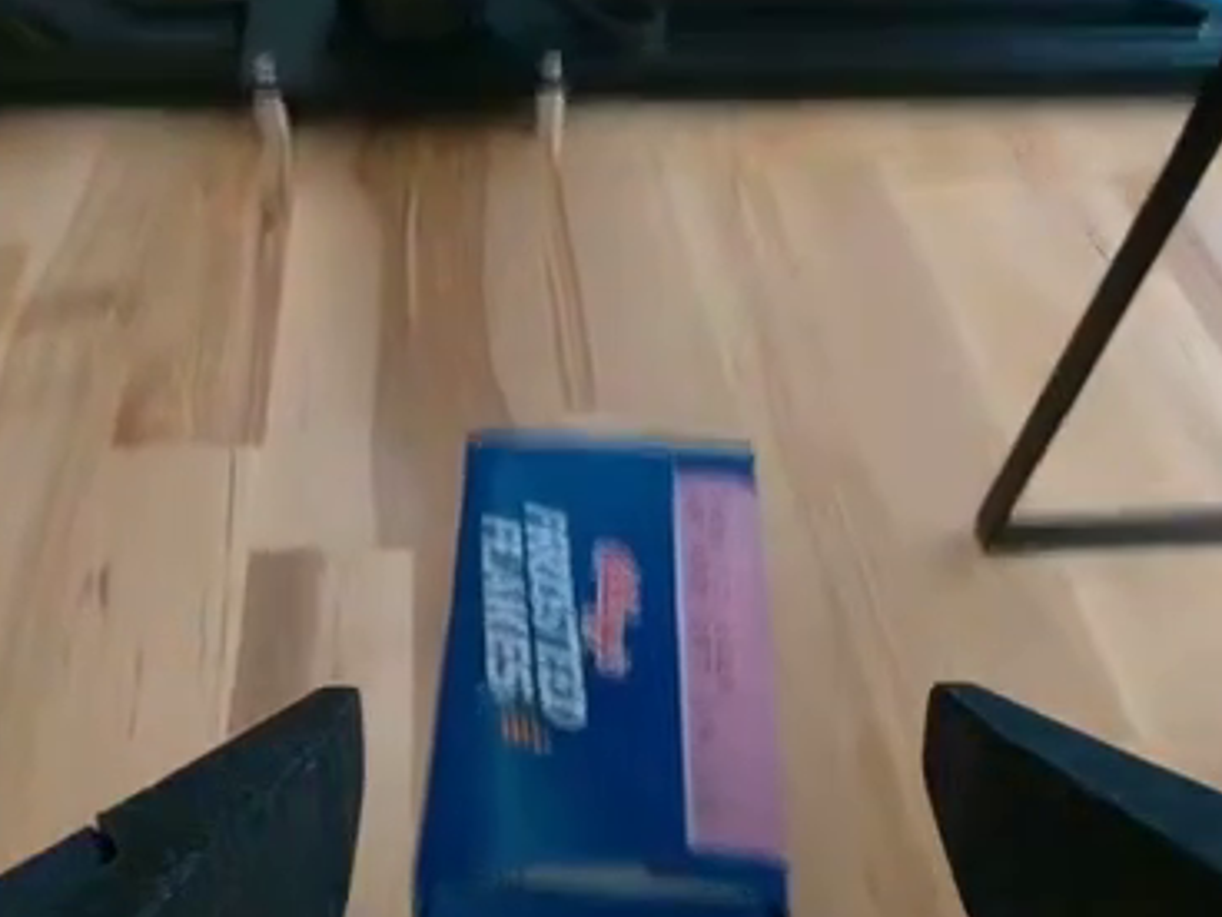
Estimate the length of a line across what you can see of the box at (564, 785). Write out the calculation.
Actual size ≈ 4.0 cm
Edge pixels: (426, 785), (778, 785)
Size in pixels = 778 − 426 = 352 px
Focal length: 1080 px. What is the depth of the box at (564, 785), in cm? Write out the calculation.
Depth = focal length × actual size ÷ size in pixels = 1080 × 4.0 ÷ 352 = 12.3 cm
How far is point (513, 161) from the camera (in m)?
0.411
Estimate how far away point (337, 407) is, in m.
0.327
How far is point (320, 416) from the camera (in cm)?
32.4
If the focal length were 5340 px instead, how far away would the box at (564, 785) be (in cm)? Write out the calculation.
Depth = focal length × actual size ÷ size in pixels = 5340 × 4.0 ÷ 352 = 60.7 cm
